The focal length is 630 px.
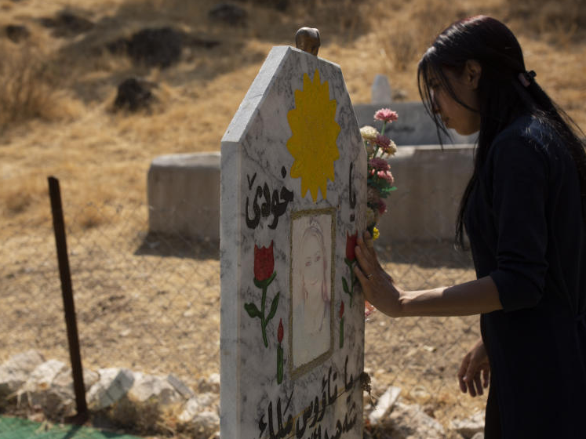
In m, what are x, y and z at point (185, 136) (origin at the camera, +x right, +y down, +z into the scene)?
(-1.77, -1.38, 10.43)

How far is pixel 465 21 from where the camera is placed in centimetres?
144

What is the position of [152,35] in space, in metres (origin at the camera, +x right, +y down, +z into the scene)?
(-3.64, -4.77, 16.39)

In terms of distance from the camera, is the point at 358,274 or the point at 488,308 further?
the point at 358,274

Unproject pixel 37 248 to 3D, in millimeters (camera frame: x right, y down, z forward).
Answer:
(-2657, 298, 6567)

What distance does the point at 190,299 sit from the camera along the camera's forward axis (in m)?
5.05

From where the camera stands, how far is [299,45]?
5.73 feet

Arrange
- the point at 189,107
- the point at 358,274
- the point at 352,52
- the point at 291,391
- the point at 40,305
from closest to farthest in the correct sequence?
the point at 291,391
the point at 358,274
the point at 40,305
the point at 189,107
the point at 352,52

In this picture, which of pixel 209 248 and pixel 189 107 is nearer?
pixel 209 248

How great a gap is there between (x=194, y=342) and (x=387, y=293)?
2813mm

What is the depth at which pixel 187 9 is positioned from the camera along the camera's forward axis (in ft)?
63.7

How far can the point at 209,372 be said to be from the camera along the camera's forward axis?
12.7ft

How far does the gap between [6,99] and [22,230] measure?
581cm

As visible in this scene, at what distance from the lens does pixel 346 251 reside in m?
1.92

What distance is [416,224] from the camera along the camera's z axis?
6033 mm

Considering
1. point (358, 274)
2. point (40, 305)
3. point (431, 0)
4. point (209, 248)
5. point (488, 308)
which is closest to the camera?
point (488, 308)

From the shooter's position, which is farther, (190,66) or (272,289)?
(190,66)

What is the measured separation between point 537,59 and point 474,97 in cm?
1263

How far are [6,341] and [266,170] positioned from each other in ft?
12.6

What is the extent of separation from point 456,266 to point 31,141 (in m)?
8.09

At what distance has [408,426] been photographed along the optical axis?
9.09 feet

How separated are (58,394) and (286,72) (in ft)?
8.67

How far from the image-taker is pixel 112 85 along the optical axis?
1401 centimetres
